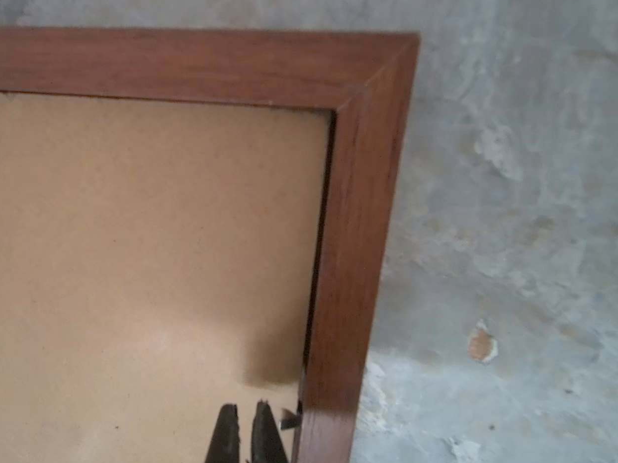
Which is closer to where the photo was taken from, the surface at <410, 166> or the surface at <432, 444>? The surface at <410, 166>
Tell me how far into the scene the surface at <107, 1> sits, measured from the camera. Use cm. About 8.9 centimeters
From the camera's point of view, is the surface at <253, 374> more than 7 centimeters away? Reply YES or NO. YES
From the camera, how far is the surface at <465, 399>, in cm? About 11.3 centimeters
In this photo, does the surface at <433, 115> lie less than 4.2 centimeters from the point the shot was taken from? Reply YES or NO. NO
